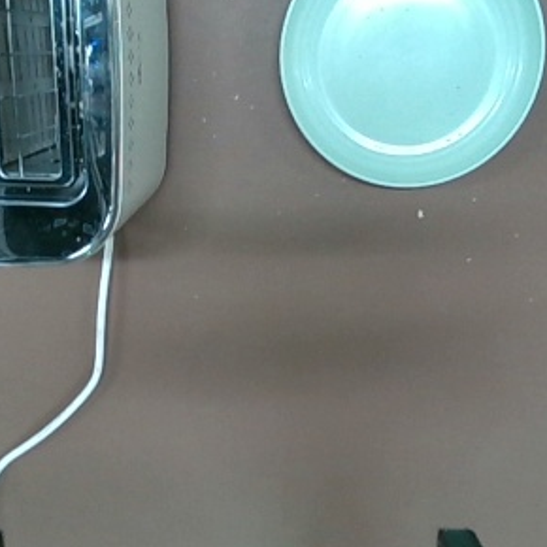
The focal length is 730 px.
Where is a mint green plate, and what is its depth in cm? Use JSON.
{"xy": [412, 38], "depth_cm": 56.2}
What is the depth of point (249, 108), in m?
0.59
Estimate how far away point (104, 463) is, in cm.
69.0
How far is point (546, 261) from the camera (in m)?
0.62
